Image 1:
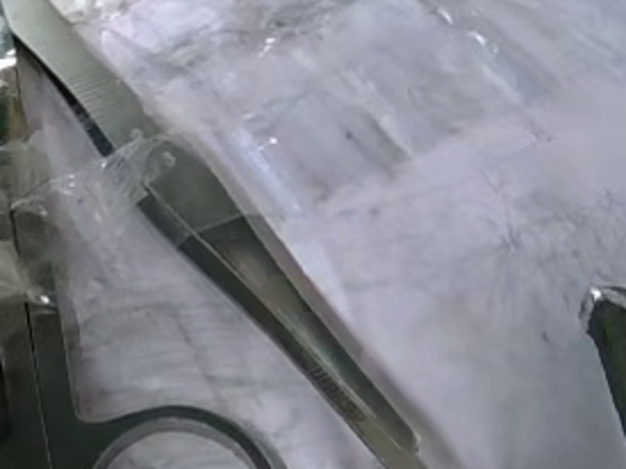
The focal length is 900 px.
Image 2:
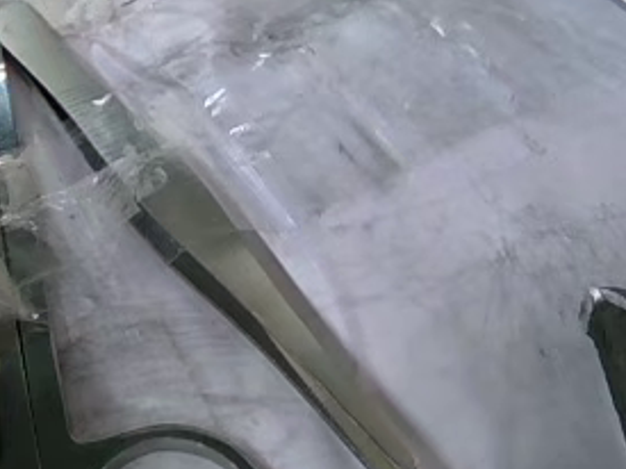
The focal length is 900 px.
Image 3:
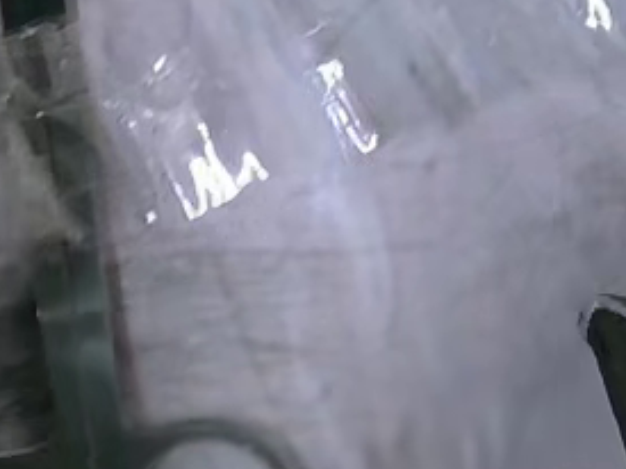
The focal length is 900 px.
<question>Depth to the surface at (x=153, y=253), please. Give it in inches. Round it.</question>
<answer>Approximately 4 inches.</answer>
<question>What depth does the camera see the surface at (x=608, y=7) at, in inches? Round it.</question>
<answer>Somewhere near 5 inches.</answer>
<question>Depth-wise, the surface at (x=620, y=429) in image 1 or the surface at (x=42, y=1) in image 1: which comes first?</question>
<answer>The surface at (x=620, y=429) in image 1 is nearer.</answer>
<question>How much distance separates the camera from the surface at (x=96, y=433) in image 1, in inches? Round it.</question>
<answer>4 inches or so.</answer>
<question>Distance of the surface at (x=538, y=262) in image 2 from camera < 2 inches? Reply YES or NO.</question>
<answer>NO.</answer>
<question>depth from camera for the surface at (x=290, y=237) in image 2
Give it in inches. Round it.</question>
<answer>5 inches, roughly.</answer>
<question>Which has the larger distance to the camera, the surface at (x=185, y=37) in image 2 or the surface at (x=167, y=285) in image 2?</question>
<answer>The surface at (x=185, y=37) in image 2.</answer>
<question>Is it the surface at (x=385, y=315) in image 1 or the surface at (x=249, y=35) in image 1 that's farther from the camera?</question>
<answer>The surface at (x=249, y=35) in image 1, it's more distant.</answer>
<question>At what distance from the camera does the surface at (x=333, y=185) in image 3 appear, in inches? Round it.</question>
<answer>The surface at (x=333, y=185) in image 3 sits about 4 inches away.</answer>
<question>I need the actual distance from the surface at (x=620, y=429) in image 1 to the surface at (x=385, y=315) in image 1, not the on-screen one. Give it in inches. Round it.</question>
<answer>About 1 inch, straight-line.</answer>
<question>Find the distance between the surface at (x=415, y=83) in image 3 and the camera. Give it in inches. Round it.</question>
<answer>Around 5 inches.</answer>
